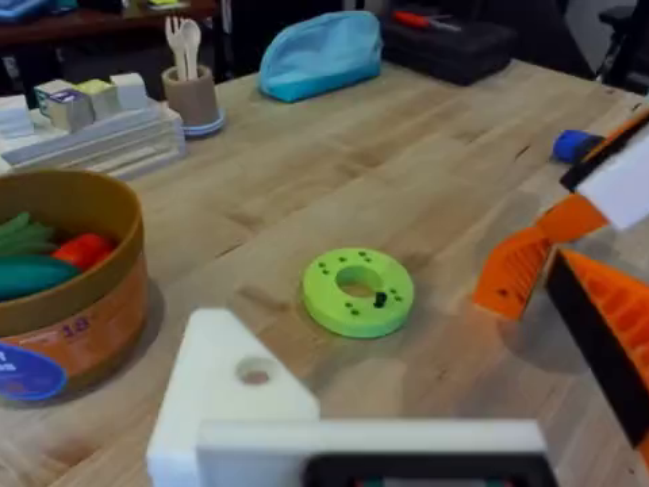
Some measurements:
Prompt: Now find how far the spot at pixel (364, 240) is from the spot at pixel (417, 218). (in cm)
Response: 6.9 centimetres.

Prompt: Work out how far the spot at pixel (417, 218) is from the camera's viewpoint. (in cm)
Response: 49.9 centimetres.

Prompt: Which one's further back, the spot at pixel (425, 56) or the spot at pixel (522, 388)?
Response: The spot at pixel (425, 56).

